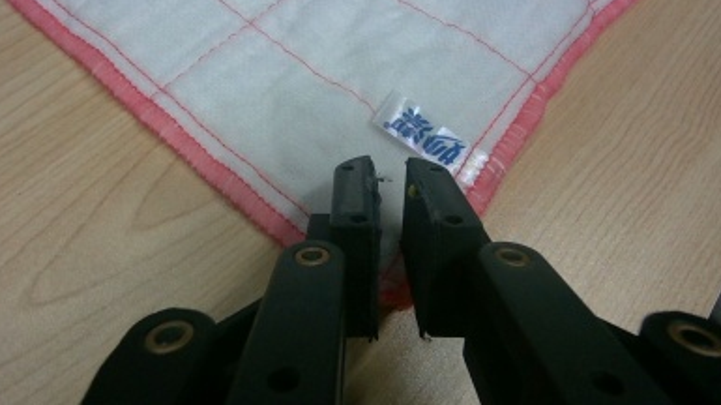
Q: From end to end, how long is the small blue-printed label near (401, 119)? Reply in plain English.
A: close to 3.0 centimetres
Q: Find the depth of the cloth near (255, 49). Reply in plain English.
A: I'd estimate 13.5 centimetres.
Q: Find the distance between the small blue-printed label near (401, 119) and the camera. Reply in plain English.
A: Around 12.9 centimetres.
